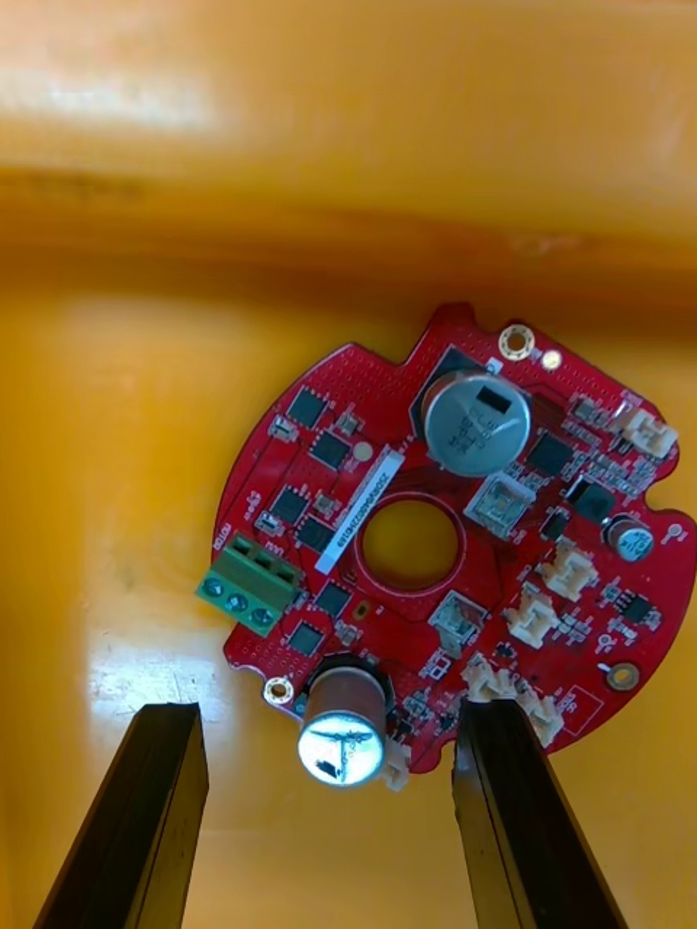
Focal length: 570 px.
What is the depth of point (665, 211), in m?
0.101
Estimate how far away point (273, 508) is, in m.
0.109
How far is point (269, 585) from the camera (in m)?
0.103
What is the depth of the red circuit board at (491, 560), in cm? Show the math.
True size ≈ 9.1 cm
Edges: (259, 423), (661, 660)
Size in the image = √((661 - 259)² + (660 - 423)²) = 467 px
Depth = focal length · true size / size in the image = 570 · 9.1 / 467 = 11.1 cm
